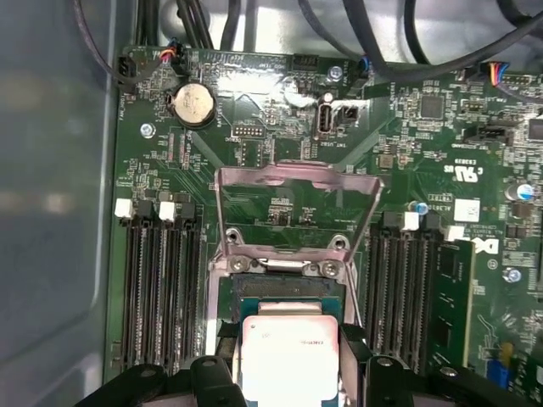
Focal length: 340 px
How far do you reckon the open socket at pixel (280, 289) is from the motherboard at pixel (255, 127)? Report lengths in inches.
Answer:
approx. 3.3 inches
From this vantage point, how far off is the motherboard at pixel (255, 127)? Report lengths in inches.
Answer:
approx. 6.9 inches
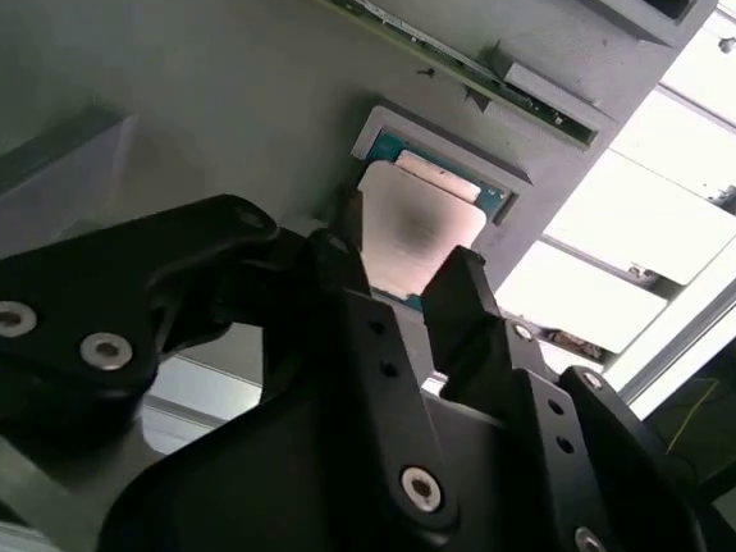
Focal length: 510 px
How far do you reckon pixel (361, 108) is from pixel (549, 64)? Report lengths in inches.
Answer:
approx. 2.3 inches
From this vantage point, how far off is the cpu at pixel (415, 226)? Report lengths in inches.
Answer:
approx. 6.5 inches
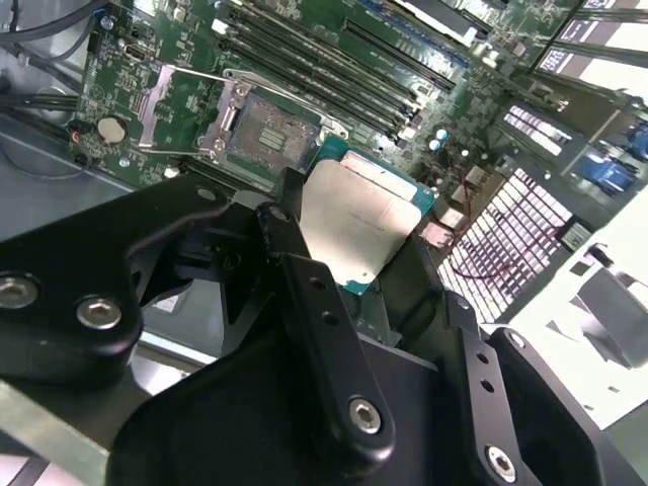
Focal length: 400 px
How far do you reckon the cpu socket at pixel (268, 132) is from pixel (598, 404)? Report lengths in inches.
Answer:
approx. 20.6 inches
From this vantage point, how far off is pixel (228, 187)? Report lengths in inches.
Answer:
approx. 13.2 inches
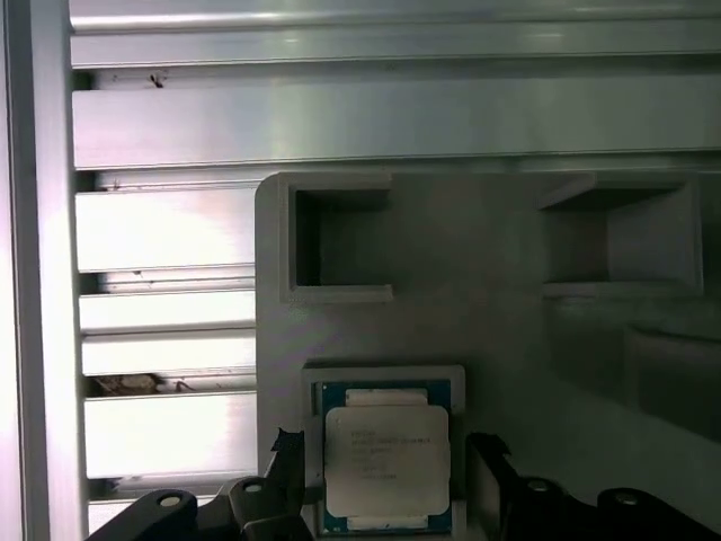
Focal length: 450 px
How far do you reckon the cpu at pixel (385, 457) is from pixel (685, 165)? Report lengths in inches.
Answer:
approx. 6.6 inches
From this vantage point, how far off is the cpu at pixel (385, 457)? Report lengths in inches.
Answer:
approx. 6.0 inches
